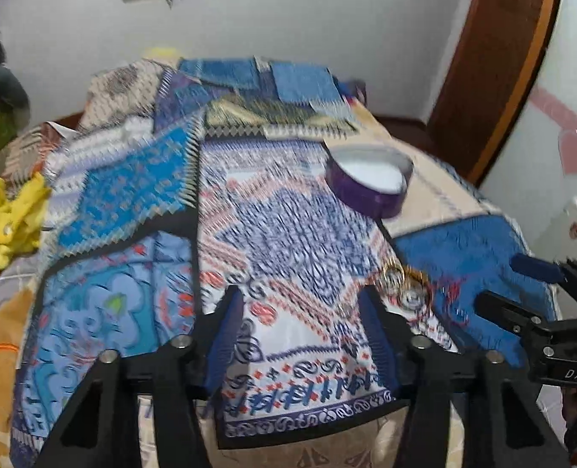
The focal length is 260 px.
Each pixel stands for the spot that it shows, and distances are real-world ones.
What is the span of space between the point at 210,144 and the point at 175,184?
0.323 feet

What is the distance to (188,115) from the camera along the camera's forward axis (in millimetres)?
416

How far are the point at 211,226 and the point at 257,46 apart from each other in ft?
4.67

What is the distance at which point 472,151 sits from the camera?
1.54 metres

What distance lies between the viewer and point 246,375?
133 mm

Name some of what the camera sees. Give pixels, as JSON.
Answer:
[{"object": "yellow cloth", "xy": [0, 215]}]

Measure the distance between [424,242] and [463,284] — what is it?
57 millimetres

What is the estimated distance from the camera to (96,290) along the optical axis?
0.466 feet

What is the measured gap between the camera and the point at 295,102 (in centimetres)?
66.1

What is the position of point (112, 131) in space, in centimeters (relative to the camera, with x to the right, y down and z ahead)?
(-36.7, -20.7, 41.9)

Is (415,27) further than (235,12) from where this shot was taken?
Yes

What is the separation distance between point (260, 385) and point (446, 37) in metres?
2.42

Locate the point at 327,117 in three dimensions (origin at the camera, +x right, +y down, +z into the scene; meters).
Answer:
(0.066, -0.199, 0.412)

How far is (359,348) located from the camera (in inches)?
6.11

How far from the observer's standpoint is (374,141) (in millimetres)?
376

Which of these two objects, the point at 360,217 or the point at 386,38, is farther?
the point at 386,38

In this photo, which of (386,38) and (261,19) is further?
(386,38)

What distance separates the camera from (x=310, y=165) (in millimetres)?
319
